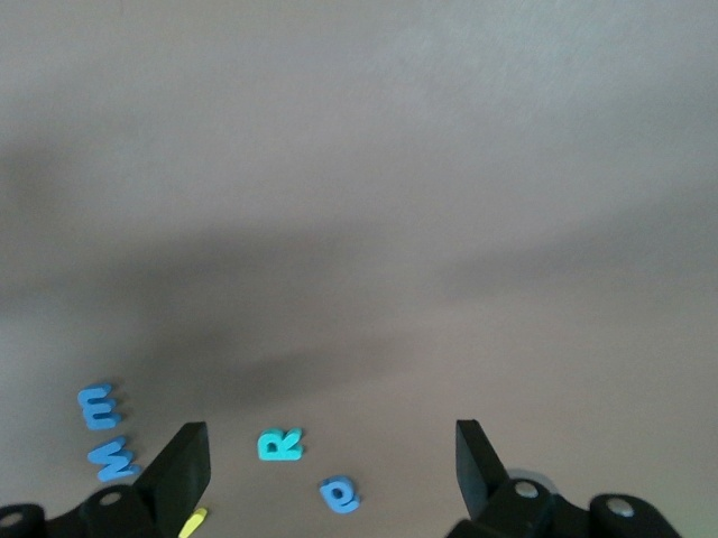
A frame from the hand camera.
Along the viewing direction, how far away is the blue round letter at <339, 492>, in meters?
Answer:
It's 0.363 m away.
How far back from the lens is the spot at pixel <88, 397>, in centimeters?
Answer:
Somewhere near 33.2 cm.
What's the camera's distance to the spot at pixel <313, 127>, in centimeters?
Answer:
Maybe 28.7 cm.
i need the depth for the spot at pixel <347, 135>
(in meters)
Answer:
Maybe 0.288 m.
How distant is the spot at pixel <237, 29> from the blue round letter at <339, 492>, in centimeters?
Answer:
Around 35.7 cm.
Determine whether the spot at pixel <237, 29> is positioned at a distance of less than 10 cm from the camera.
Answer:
No
